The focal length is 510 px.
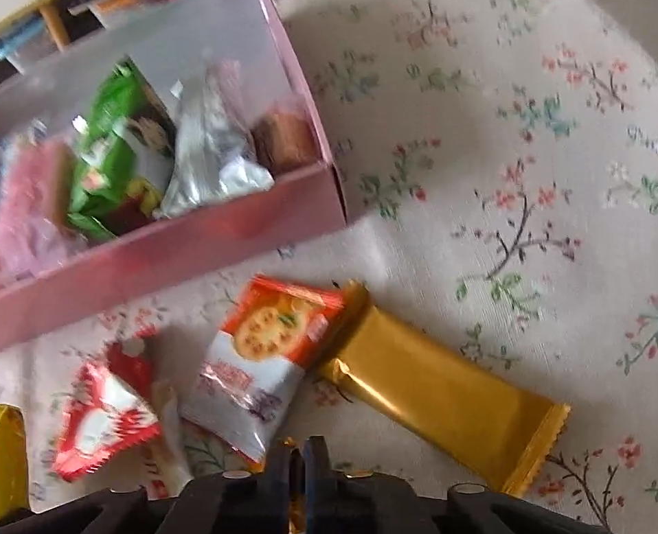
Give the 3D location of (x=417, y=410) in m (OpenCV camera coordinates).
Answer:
(0.032, 0.050, 0.174)

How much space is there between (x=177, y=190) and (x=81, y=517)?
149mm

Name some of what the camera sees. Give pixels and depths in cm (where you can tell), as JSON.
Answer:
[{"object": "orange-and-silver packet", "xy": [291, 513]}, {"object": "red-white packet", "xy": [103, 414], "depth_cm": 16.8}, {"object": "orange cracker packet", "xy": [261, 366], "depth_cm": 19.3}, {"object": "gold bar", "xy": [444, 399], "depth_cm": 17.3}]

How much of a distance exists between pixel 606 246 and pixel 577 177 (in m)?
0.04

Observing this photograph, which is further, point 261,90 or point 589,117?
point 261,90

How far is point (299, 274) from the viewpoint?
0.22 m

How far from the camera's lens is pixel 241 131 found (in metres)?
0.21

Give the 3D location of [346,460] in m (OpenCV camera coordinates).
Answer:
(0.007, 0.071, 0.179)

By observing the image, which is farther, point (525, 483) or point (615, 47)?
point (615, 47)

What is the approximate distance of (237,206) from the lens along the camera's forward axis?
0.655ft

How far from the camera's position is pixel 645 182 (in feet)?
0.68

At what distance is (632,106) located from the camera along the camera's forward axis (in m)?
0.23

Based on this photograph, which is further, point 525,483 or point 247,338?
point 247,338

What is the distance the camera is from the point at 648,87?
0.23 m

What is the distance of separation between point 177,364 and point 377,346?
88mm

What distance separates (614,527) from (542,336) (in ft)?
0.26

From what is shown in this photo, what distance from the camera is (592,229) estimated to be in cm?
20.3

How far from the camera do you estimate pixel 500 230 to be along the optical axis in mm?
212
